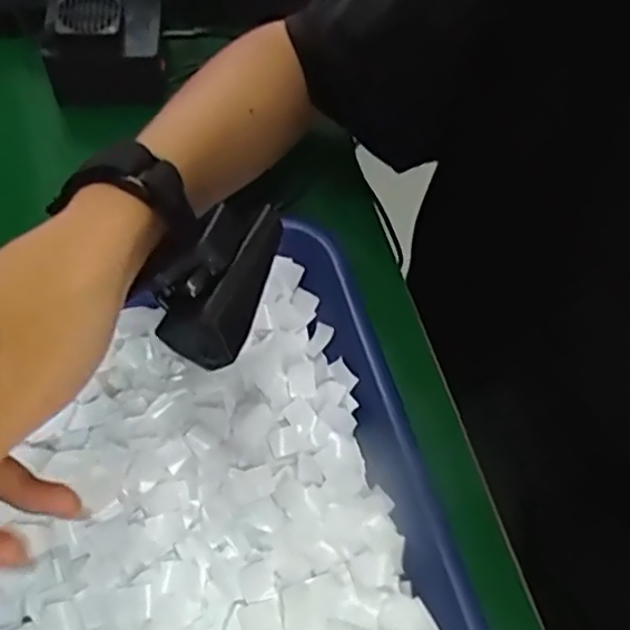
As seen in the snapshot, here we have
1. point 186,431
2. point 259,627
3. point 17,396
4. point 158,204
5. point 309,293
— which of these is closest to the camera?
point 17,396

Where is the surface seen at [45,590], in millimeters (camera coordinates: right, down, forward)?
(-132, 135, 302)

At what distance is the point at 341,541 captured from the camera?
0.32 metres

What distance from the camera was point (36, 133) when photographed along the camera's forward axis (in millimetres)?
589

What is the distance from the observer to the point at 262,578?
316 millimetres

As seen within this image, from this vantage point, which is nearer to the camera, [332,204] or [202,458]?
[202,458]

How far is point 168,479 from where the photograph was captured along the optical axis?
1.068 feet

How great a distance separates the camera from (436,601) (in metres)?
0.32

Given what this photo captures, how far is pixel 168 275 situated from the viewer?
0.24m

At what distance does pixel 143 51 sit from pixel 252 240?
232 millimetres

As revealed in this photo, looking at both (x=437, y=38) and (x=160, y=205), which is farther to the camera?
(x=437, y=38)

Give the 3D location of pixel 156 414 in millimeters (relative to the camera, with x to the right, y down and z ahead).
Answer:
(-85, 53, 337)

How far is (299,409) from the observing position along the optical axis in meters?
0.35

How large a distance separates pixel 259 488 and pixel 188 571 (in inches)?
2.14

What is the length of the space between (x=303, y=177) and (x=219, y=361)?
183 mm

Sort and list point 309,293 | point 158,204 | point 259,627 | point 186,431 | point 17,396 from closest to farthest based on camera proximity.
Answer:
point 17,396, point 158,204, point 259,627, point 186,431, point 309,293

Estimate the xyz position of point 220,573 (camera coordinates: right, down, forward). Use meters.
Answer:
(-0.047, 0.128, 0.314)

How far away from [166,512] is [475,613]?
15.7 cm

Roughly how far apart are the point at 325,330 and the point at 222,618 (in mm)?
161

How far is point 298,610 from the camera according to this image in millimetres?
311

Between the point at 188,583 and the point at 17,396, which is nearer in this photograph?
the point at 17,396

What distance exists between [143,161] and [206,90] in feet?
0.31

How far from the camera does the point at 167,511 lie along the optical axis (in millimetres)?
321
